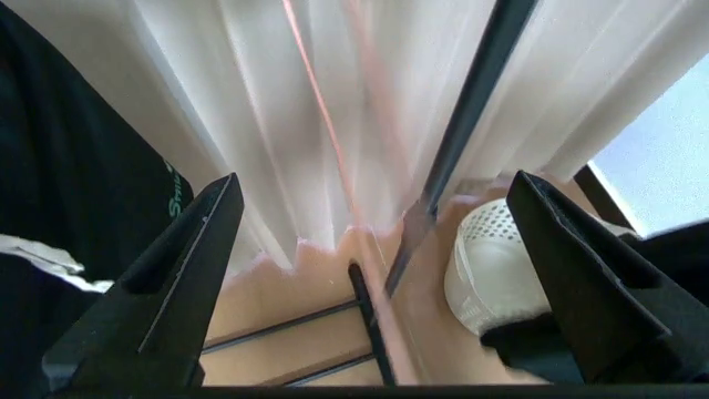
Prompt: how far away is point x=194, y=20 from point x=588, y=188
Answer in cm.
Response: 140.4

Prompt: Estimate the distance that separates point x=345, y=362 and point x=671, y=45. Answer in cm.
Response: 108.3

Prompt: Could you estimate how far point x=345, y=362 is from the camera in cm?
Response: 109.6

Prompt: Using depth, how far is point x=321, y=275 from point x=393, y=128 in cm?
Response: 67.9

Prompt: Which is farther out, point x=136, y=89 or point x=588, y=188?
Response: point x=588, y=188

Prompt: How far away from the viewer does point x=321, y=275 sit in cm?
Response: 123.5

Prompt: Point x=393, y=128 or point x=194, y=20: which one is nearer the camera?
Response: point x=194, y=20

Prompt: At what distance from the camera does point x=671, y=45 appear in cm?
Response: 68.0

